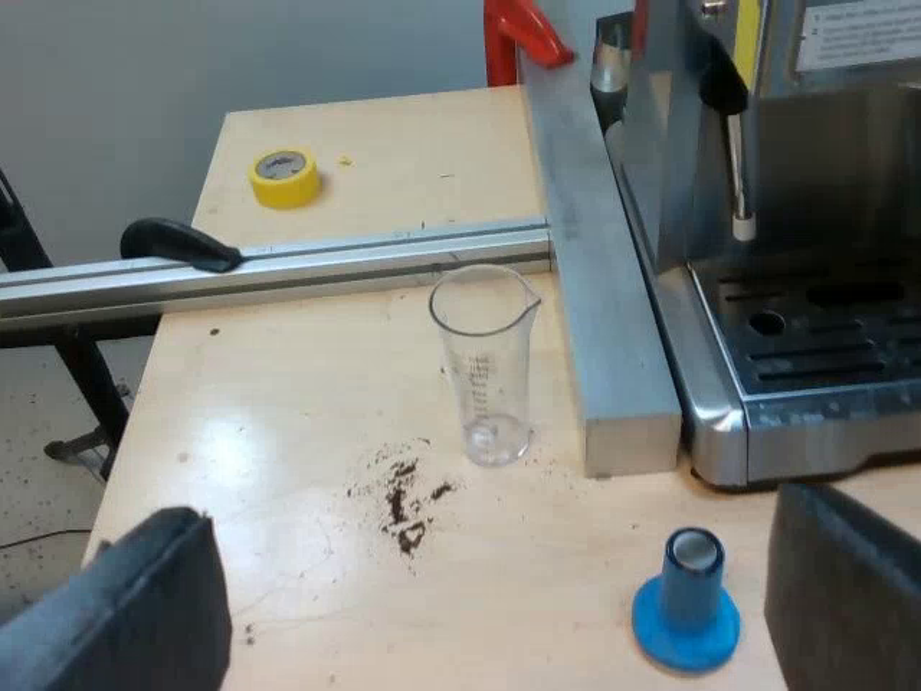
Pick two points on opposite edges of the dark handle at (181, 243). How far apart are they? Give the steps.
True span ≈ 8.8 cm
Edge pixels: (123, 235), (241, 253)
Span in the image = √((241 − 123)² + (253 − 235)²) = 119 px
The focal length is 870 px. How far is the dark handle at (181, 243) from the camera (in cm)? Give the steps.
Distance from the camera = focal length × true span ÷ span in the image = 870 × 8.8 ÷ 119 = 64.3 cm
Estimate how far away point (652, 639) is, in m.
0.408
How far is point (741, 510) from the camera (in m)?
0.469
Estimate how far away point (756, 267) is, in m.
0.520
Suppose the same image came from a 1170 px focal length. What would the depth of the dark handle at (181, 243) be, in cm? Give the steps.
Distance from the camera = focal length × true span ÷ span in the image = 1170 × 8.8 ÷ 119 = 86.5 cm
